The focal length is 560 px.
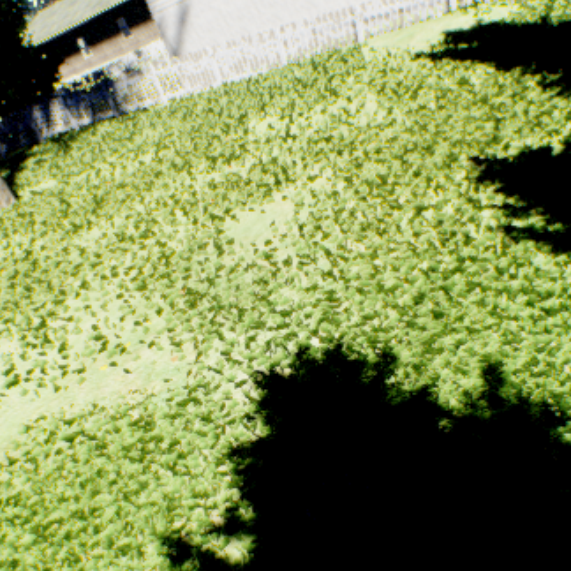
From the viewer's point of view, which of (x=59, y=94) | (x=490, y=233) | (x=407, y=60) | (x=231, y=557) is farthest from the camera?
(x=59, y=94)

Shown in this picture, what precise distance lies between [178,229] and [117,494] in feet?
17.4

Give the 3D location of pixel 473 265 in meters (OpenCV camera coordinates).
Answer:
(2.00, -0.18, 6.15)

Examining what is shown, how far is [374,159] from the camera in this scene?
29.6ft

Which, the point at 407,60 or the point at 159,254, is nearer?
the point at 159,254

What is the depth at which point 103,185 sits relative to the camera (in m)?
13.3

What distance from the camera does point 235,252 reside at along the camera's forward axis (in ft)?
25.5

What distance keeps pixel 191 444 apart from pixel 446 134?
21.8 ft

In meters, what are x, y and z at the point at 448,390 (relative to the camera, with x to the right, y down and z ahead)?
(1.36, 0.89, 4.65)

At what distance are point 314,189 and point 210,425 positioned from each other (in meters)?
4.75

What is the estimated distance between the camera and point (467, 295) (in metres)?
5.62

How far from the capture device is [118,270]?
8533mm

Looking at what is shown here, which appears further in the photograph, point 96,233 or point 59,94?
point 59,94

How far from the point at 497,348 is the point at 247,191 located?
221 inches

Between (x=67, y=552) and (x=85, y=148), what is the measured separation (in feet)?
56.2

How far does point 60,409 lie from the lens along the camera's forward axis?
576cm

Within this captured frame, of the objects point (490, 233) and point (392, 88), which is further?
point (392, 88)

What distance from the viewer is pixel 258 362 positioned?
5.57 m

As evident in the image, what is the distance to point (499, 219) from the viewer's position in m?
6.75

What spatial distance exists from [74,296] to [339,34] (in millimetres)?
12622

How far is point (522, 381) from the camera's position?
4.58m

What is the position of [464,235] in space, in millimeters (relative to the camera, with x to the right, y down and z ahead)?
(2043, -535, 6636)

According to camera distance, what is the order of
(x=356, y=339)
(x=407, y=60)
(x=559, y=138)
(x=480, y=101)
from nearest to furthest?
(x=356, y=339), (x=559, y=138), (x=480, y=101), (x=407, y=60)
